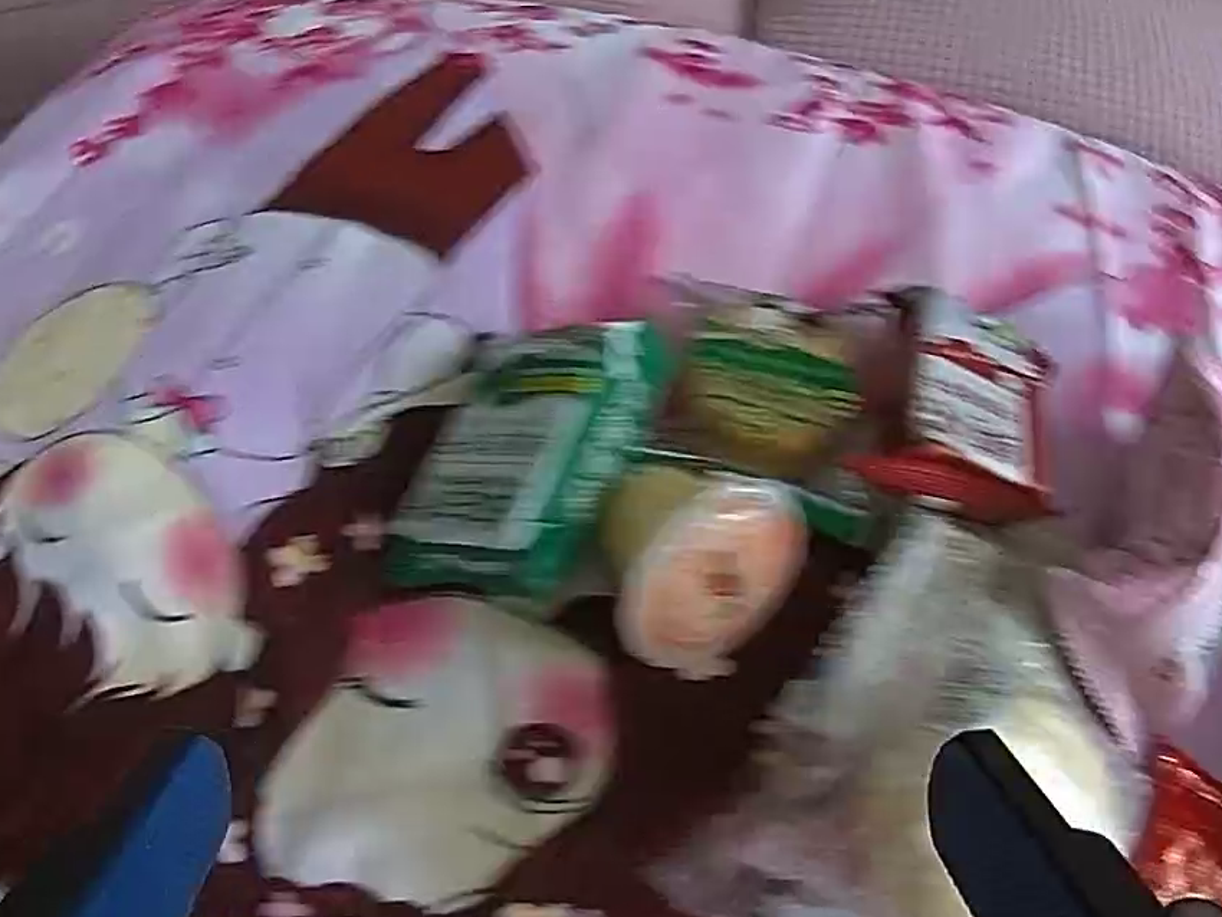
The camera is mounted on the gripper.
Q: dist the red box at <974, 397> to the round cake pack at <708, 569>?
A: 8.4 centimetres
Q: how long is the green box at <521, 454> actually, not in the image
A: 7.3 centimetres
